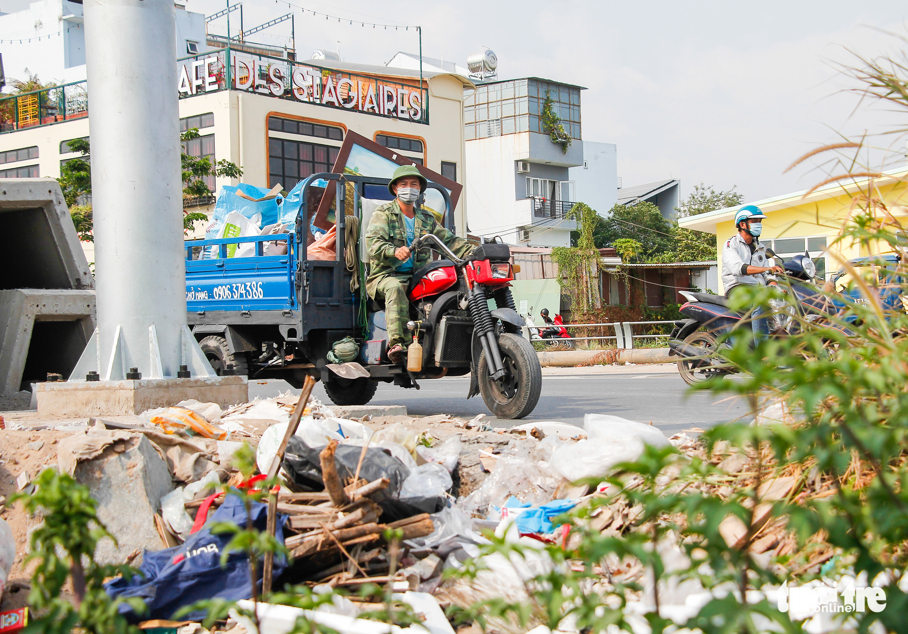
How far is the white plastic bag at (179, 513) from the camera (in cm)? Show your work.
Opposite edges: (169, 492), (184, 539)
Actual size ~ 21.0 cm
Apparent size = sqrt((184 - 169)**2 + (539 - 492)**2) = 49 px
Focal length ~ 810 px
Distance = focal length * actual size / apparent size = 810 * 21.0 / 49 = 347.1 cm
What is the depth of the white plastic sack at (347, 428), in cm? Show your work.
Opposite edges: (321, 423), (372, 435)
Actual size ~ 30.4 cm
Apparent size = sqrt((372 - 321)**2 + (435 - 423)**2) = 52 px
Distance = focal length * actual size / apparent size = 810 * 30.4 / 52 = 473.5 cm
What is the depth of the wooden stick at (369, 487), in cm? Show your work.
Opposite edges: (350, 497), (389, 480)
Actual size ~ 15.7 cm
Apparent size = sqrt((389 - 350)**2 + (497 - 480)**2) = 43 px
Distance = focal length * actual size / apparent size = 810 * 15.7 / 43 = 295.7 cm
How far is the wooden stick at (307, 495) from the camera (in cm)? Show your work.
Opposite edges: (277, 496), (329, 496)
Actual size ~ 20.3 cm
Apparent size = 329 - 277 = 52 px
Distance = focal length * actual size / apparent size = 810 * 20.3 / 52 = 316.2 cm
